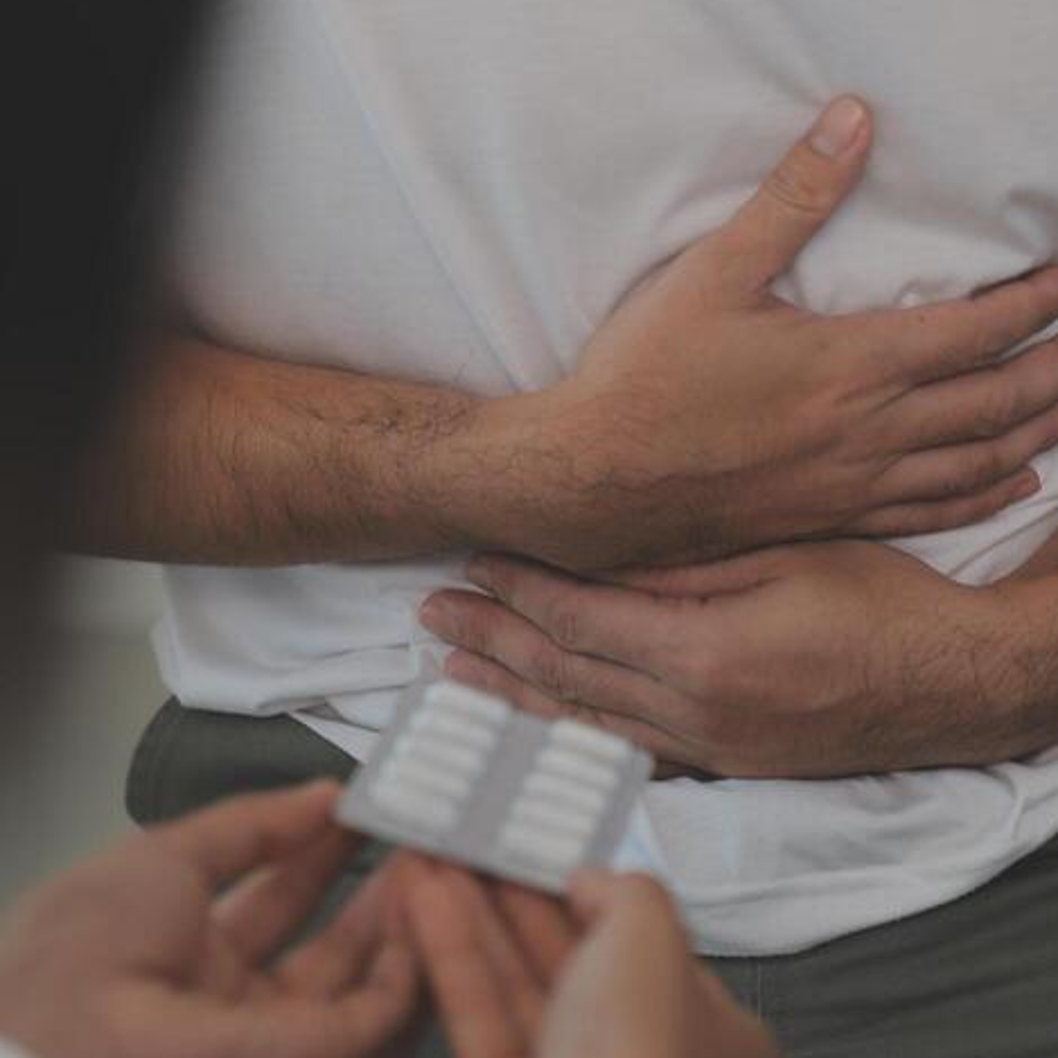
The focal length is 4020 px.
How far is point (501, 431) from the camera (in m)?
1.243
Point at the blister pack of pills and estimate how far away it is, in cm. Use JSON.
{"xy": [495, 786], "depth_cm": 104.0}
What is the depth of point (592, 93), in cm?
124.6
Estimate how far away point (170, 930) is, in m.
0.977
